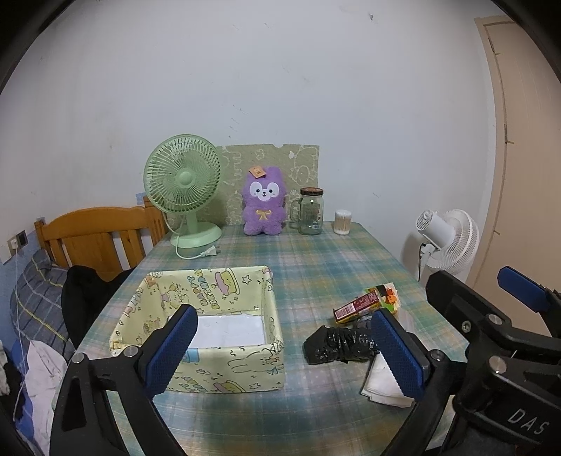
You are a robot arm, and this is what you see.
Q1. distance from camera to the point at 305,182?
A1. About 730 millimeters.

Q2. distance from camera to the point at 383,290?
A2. About 350 millimeters.

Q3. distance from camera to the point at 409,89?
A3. About 579 millimeters.

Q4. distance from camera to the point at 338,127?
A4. About 651 millimeters.

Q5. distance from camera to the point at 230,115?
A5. About 604 millimeters.

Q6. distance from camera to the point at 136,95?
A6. About 506 millimeters.

